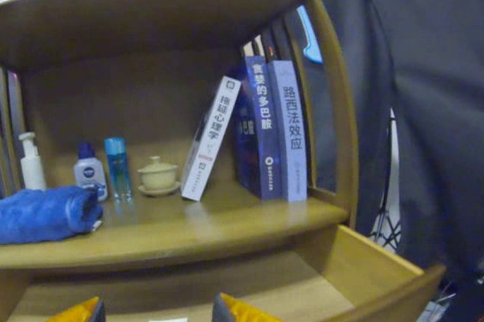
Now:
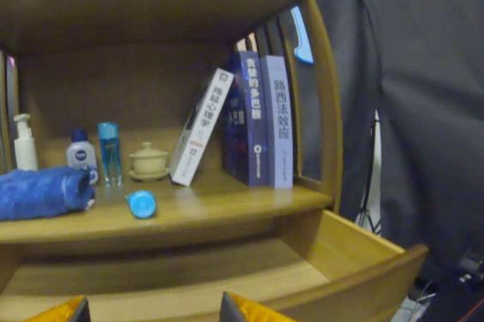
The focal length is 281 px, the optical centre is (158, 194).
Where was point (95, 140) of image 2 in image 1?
[102, 155]
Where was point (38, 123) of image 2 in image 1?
[45, 140]
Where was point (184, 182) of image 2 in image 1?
[194, 198]
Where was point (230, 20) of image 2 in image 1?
[234, 23]
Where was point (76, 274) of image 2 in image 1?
[87, 293]
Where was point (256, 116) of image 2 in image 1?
[266, 125]
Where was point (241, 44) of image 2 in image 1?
[247, 48]
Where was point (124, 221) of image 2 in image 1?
[131, 244]
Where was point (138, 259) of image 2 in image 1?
[149, 277]
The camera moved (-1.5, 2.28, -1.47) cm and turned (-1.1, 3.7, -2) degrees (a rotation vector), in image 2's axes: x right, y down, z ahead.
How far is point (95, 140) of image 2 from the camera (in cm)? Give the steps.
Match in image 1: (102, 155)
Lens distortion: too large to triangulate
Depth by eye ≈ 62.9 cm
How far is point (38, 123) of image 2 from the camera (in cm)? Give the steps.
Match in image 1: (45, 140)
Lens distortion: too large to triangulate
Depth by eye ≈ 59.9 cm
